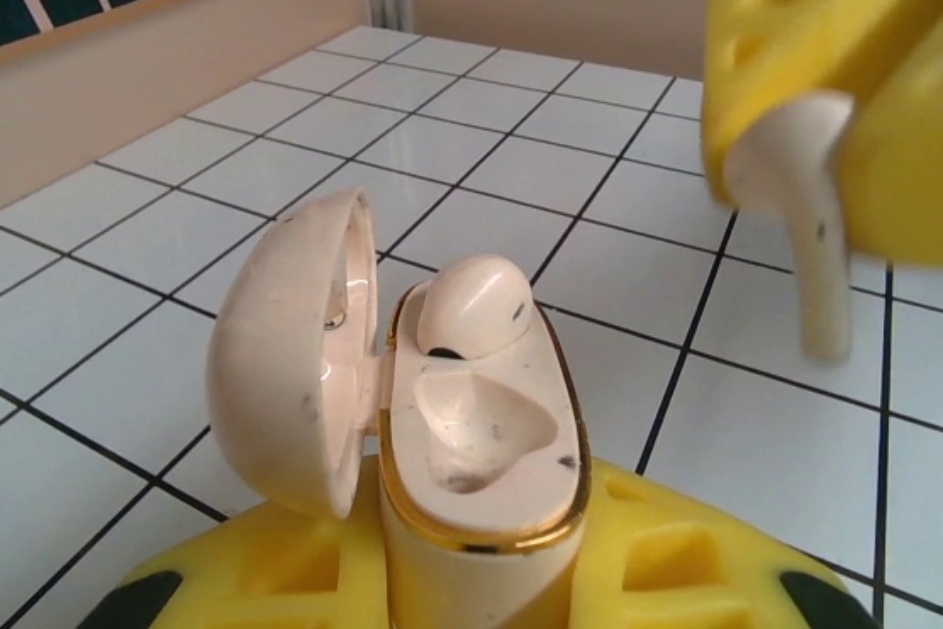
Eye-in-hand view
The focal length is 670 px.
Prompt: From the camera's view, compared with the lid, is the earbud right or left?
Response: right

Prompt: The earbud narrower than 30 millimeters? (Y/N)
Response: Y

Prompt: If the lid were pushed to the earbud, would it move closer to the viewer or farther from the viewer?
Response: farther

